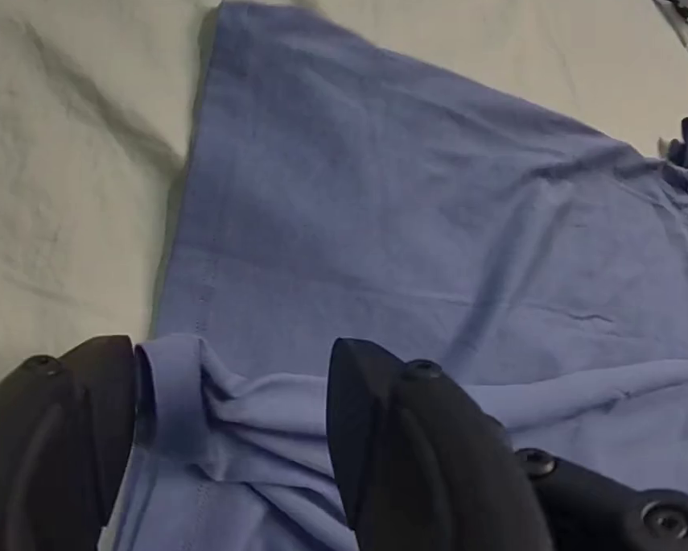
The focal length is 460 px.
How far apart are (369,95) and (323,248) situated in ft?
0.35

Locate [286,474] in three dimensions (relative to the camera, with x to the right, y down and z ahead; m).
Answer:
(-0.020, 0.084, 0.183)

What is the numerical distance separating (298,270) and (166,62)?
130mm

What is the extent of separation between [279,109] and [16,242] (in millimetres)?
149

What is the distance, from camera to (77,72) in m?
0.18

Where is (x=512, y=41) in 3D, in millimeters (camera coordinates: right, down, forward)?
(159, -193, 355)

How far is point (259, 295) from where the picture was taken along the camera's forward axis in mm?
199

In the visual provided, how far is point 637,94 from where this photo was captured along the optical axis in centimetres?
44.9

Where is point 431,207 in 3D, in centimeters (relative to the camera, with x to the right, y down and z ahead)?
(5.0, -3.7, 25.7)

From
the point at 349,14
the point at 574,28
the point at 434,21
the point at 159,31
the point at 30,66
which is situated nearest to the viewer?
the point at 30,66

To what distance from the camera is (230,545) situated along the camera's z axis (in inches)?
6.56

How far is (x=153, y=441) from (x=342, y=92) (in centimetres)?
20.7

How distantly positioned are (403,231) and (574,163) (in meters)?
0.18

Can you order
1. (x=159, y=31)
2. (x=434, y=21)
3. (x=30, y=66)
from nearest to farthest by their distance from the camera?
(x=30, y=66)
(x=159, y=31)
(x=434, y=21)

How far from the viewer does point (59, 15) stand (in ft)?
0.61

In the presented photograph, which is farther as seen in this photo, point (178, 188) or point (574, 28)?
point (574, 28)

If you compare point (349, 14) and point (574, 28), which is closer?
point (349, 14)

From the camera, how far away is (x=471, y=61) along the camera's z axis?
31.8 centimetres

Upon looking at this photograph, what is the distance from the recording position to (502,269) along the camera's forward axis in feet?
0.88

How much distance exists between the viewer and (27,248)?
0.526ft

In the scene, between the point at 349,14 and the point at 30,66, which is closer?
the point at 30,66

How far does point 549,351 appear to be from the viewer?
0.27 m

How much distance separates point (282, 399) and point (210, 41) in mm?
192
